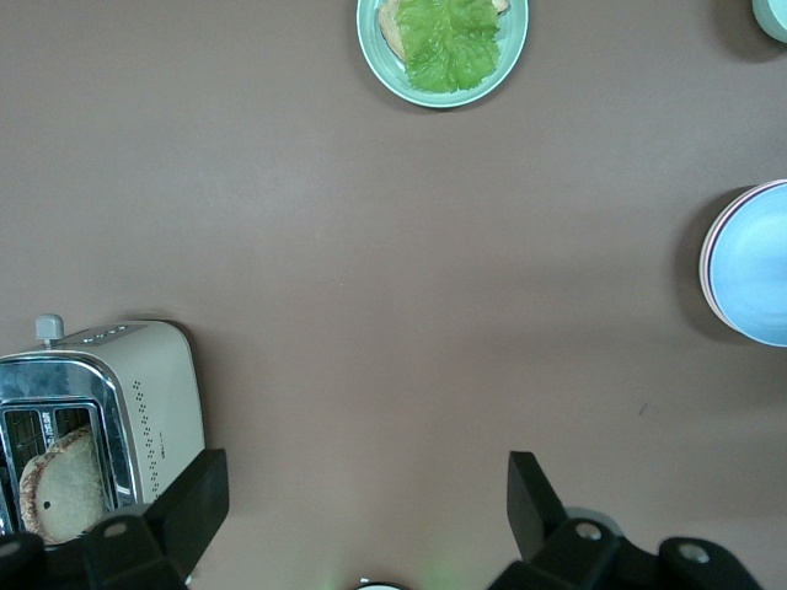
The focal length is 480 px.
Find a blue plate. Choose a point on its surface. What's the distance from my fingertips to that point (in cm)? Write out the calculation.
Where the fingertips would meet: pixel (367, 480), depth: about 16.4 cm
Blue plate: pixel (747, 269), depth: about 59.3 cm
Ahead = object depth - fingertip depth = 59.3 - 16.4 = 42.9 cm
Right of the fingertips: about 44.9 cm
Down from the fingertips: about -10.1 cm
Total distance = sqrt(ahead^2 + right^2 + down^2) = sqrt(42.9^2 + 44.9^2 + (-10.1)^2) = 62.9 cm
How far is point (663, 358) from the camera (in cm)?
63.4
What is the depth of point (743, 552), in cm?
68.0
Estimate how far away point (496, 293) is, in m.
0.623
